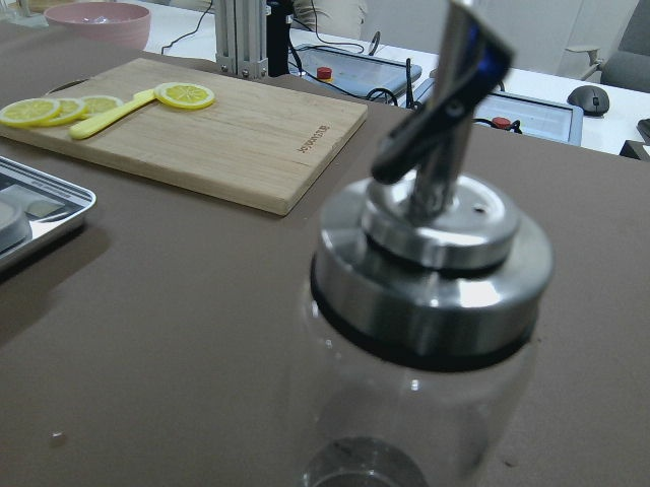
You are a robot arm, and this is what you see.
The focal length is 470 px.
Give me the range from the camera to the spot at pixel (548, 415). Round it. roughly 26 cm
What's the z-distance of the spot at pixel (350, 361) from the camera? Round it. roughly 10 cm
How far away does the spot at pixel (186, 351) sit from the point where this was shot? Round it. roughly 27 cm
Report the depth value at the spot at pixel (343, 469). Round it. roughly 12 cm
Depth estimate for the spot at pixel (395, 324), please. Round it. roughly 9 cm
